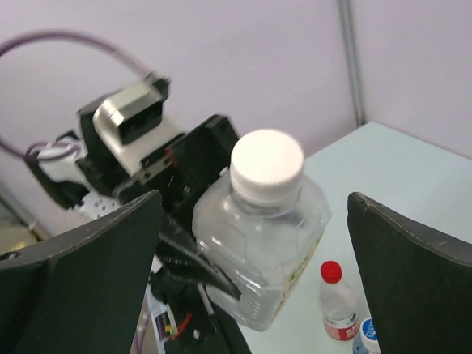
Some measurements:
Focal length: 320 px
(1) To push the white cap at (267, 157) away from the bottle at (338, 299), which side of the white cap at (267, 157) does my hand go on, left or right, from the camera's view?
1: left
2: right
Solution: 2
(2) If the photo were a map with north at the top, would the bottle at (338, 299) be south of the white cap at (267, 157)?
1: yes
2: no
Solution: 1
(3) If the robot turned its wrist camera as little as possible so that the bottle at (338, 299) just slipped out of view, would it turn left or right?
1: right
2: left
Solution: 2
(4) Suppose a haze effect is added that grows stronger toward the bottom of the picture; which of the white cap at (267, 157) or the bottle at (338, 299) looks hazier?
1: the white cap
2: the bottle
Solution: 2
